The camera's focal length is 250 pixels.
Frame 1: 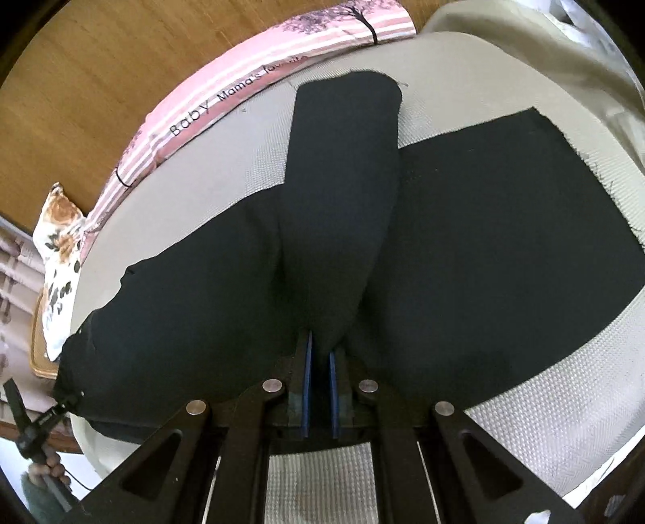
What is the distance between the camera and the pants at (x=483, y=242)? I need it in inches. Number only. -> 4.8
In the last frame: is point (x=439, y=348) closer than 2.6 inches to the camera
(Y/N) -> N
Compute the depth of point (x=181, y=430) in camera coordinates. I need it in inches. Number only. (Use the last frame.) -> 2.0
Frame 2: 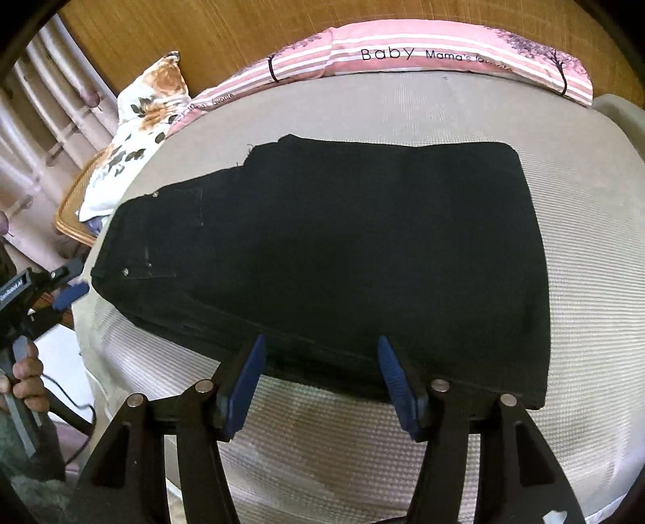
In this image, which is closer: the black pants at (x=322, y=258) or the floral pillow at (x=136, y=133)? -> black pants
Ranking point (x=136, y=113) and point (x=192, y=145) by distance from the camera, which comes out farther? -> point (x=136, y=113)
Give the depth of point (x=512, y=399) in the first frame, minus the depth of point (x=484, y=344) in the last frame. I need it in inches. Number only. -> -1.2
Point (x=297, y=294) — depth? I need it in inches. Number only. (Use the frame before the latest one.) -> 5.6
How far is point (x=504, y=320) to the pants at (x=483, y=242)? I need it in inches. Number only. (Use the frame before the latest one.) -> 1.9
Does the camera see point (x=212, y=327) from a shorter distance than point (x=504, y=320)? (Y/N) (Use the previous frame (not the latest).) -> N
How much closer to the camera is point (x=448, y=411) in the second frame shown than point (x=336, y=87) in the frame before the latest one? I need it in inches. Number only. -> 5.1
